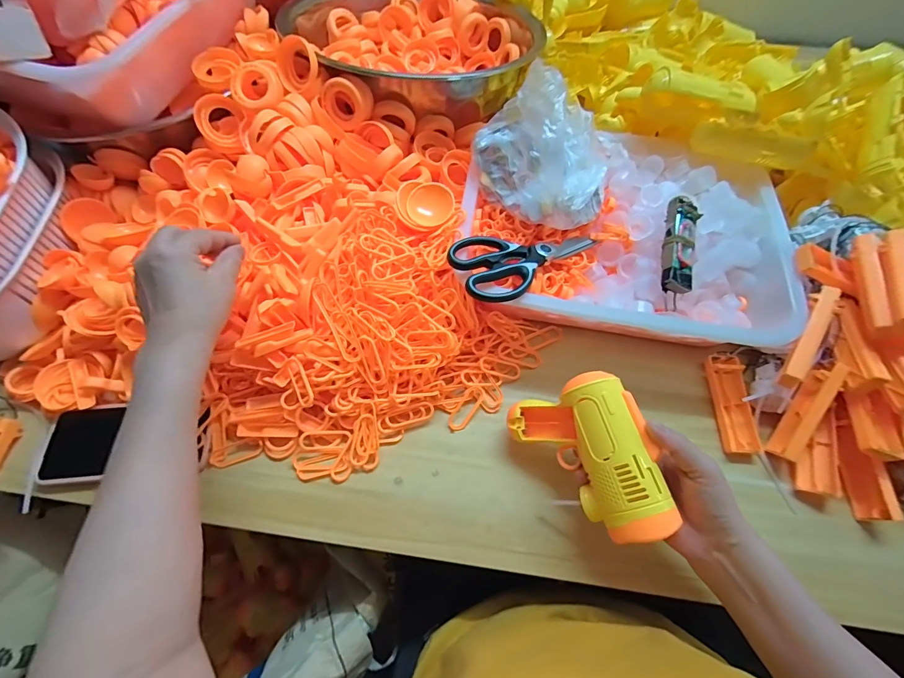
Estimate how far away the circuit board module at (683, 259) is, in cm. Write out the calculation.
Edge pixels: (686, 195), (672, 308)
True size across the line of sight ≈ 12.7 cm
Size in pixels = sqrt((686 - 672)^2 + (308 - 195)^2) = 114 px
Focal length ≈ 380 px
Depth = focal length * true size / size in pixels = 380 * 12.7 / 114 = 42.3 cm
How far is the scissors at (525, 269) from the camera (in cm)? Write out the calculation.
Edge pixels: (450, 247), (589, 248)
True size across the line of sight ≈ 15.4 cm
Size in pixels = sqrt((589 - 450)^2 + (248 - 247)^2) = 139 px
Depth = focal length * true size / size in pixels = 380 * 15.4 / 139 = 42.1 cm
